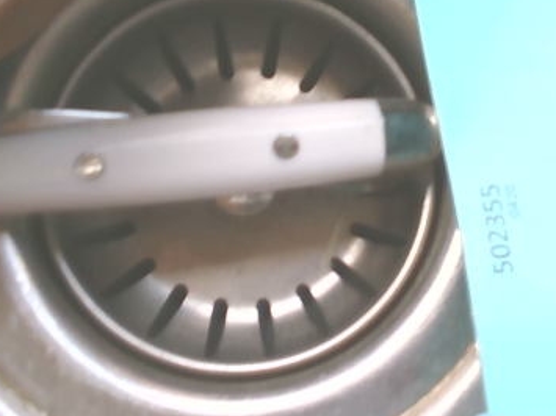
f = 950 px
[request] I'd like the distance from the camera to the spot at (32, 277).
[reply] Around 19.2 cm.
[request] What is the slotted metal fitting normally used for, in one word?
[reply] draining
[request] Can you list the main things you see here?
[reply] sink, drain strainer, white handle, turquoise printed item
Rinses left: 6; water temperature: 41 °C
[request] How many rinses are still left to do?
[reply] 6 rinses
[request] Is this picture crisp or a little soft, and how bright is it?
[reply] slightly soft, brightly lit
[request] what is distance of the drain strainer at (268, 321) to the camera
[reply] Around 19.6 cm.
